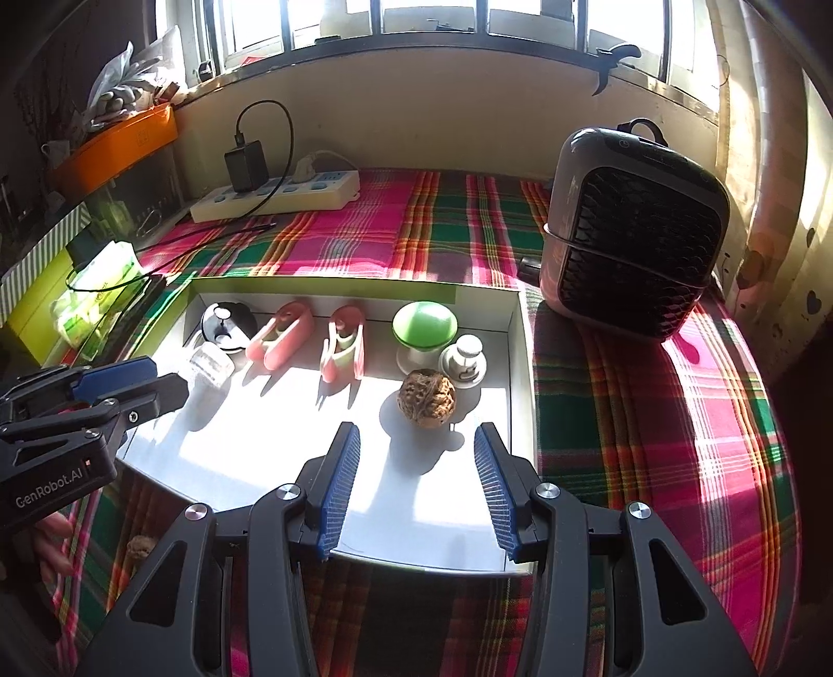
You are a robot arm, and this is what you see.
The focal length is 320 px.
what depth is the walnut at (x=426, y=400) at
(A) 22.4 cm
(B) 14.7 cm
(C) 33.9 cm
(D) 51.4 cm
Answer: B
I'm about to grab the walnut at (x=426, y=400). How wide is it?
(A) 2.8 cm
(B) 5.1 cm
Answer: A
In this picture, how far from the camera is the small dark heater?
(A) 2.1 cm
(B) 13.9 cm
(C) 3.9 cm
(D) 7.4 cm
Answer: B
